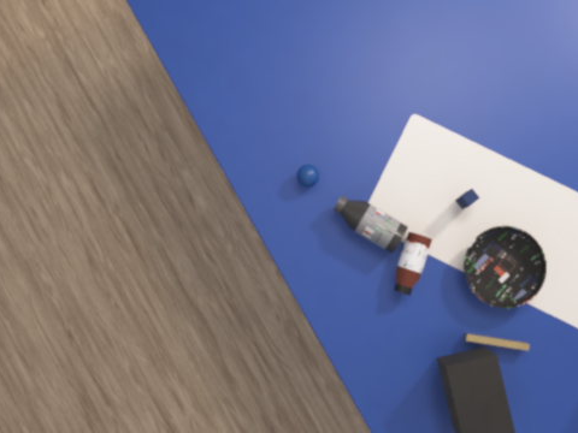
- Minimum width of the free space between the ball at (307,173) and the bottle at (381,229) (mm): 49
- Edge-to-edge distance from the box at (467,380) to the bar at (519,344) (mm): 8
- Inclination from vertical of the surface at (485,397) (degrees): 90
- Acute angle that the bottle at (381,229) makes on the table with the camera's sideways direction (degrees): 31
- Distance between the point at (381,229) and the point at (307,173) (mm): 158
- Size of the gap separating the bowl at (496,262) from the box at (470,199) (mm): 50
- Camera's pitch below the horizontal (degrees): 84
